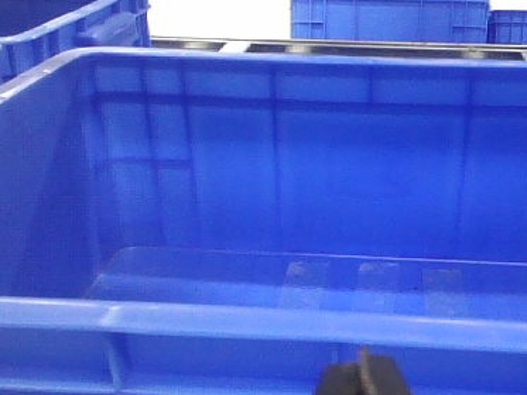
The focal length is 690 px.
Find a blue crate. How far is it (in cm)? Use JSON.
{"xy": [327, 9], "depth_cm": 151.2}
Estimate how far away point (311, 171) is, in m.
0.519
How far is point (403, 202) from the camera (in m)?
0.526
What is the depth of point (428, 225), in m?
0.534
